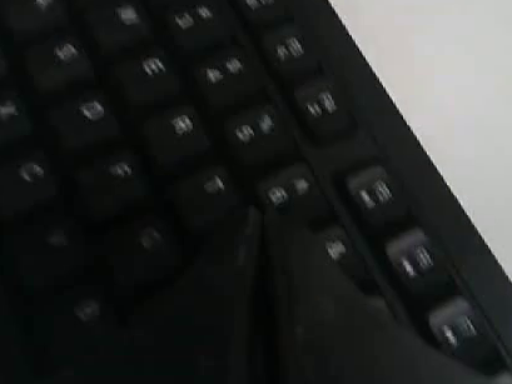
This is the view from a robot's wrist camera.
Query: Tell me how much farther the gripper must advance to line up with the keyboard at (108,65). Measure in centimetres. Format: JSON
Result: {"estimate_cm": 5.8}
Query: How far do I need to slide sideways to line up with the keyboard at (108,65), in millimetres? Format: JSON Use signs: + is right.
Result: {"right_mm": -40}
